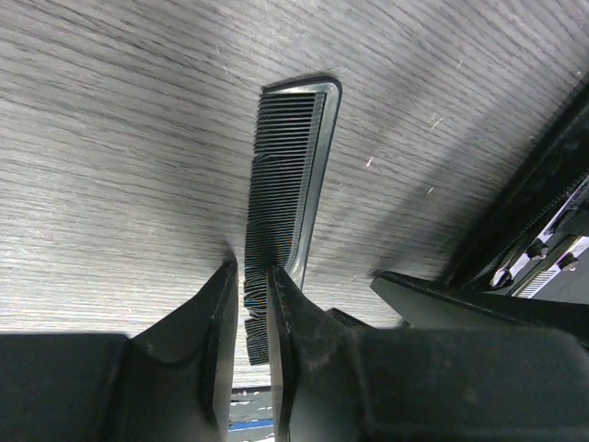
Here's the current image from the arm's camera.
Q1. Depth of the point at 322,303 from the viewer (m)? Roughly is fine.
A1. About 0.19 meters.

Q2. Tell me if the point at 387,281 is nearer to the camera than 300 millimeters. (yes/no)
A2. Yes.

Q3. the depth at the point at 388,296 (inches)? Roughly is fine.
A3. That's 7 inches.

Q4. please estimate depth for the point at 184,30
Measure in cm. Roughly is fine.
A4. Estimated at 8 centimeters.

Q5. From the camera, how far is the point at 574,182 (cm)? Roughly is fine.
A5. Somewhere near 15 centimeters.

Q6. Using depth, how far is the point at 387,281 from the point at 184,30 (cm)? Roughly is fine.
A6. Roughly 13 centimeters.

